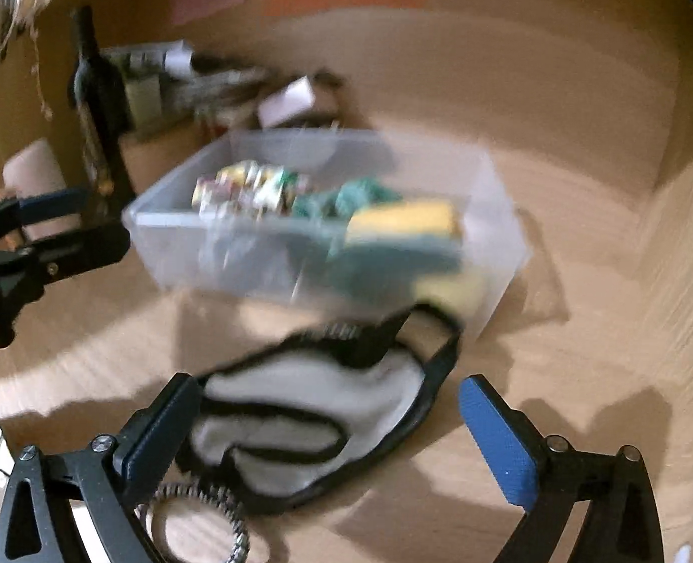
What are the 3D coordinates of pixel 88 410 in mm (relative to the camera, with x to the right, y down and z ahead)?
(-181, 90, 147)

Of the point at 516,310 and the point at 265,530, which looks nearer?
the point at 265,530

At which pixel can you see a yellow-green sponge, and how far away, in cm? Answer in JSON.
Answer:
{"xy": [407, 226], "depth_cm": 15.1}

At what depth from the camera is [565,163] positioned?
0.270m

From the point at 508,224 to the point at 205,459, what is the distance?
20.1 cm

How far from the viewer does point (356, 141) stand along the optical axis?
25.5 cm

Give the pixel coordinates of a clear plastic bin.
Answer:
(497,196)

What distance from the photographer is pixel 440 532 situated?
0.107 meters

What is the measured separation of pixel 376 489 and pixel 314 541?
0.132 ft

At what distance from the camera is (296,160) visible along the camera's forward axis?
283 mm

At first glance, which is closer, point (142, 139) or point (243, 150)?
point (142, 139)

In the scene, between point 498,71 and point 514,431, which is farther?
point 498,71

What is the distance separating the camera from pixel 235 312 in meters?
0.212

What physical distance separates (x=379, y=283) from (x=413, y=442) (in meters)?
0.086

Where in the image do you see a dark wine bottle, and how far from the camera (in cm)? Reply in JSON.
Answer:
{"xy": [96, 106], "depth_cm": 20.7}

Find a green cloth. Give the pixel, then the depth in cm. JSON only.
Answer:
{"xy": [352, 198], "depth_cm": 19.9}

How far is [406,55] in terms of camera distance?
271 mm

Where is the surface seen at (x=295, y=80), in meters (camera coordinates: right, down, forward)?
(-0.052, -0.222, 0.287)

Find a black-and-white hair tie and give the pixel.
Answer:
[216, 537]

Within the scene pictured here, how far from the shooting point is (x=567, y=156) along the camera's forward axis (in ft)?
0.861

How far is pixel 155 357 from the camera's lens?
0.183 metres

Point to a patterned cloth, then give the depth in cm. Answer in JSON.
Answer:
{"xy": [246, 188], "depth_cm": 19.4}

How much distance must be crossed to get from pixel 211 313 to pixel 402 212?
151mm
